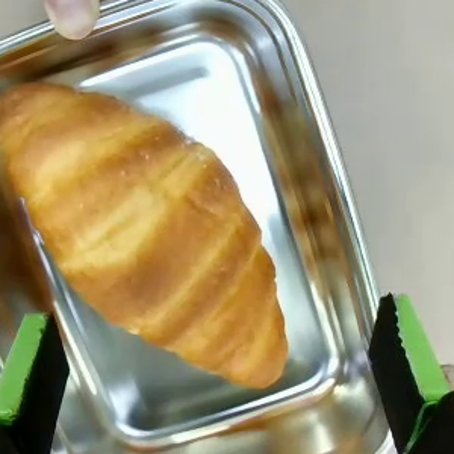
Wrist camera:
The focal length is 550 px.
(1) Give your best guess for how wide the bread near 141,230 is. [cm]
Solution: 6.7 centimetres
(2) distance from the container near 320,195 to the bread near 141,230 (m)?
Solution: 0.062 metres
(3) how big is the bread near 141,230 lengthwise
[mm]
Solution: 136 millimetres
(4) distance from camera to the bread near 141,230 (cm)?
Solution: 17.5 centimetres
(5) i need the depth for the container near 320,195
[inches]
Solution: 7.2 inches
